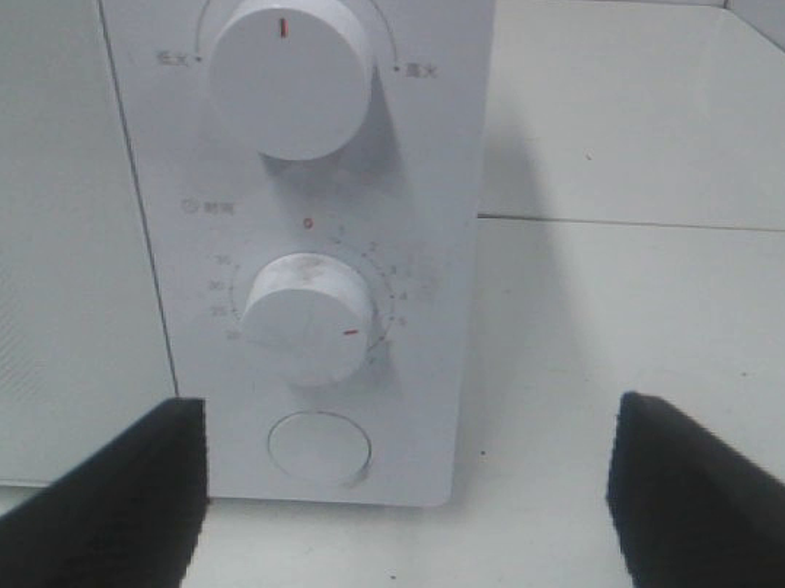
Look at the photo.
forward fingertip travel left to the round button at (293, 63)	0.067 m
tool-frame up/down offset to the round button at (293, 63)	0.055 m up
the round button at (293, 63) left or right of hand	Left
